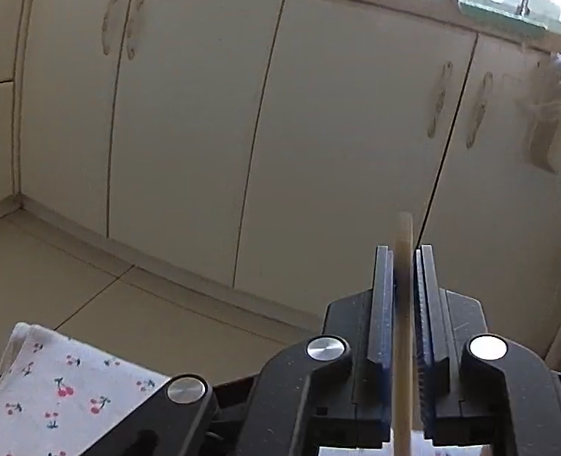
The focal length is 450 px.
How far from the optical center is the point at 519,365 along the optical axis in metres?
0.071

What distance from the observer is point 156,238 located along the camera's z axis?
1084 millimetres

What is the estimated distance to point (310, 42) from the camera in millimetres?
789

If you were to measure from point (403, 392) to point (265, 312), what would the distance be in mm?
972

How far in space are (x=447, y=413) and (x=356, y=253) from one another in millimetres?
864

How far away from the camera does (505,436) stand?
59mm

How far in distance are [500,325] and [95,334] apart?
875 millimetres

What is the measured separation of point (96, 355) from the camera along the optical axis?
1.074 feet

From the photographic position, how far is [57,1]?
36.98 inches

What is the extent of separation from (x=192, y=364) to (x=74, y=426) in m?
0.678

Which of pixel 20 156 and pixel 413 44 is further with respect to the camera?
pixel 20 156

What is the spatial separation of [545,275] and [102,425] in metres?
0.834

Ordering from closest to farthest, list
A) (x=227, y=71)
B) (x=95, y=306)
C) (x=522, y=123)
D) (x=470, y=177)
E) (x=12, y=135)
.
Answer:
(x=522, y=123), (x=470, y=177), (x=227, y=71), (x=95, y=306), (x=12, y=135)

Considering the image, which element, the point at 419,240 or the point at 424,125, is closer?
the point at 424,125

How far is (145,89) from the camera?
0.939 m

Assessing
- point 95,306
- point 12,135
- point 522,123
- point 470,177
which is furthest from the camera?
point 12,135

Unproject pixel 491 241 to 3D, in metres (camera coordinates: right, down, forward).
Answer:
(0.406, 0.036, 0.813)

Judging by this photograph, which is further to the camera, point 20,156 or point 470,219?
point 20,156

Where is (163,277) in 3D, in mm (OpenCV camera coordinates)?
(-310, 135, 1152)

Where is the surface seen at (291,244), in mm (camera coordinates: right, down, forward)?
(23, 34, 964)

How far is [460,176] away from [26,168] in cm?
116.0

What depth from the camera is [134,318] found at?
39.67 inches

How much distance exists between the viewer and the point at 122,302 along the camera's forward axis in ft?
3.429
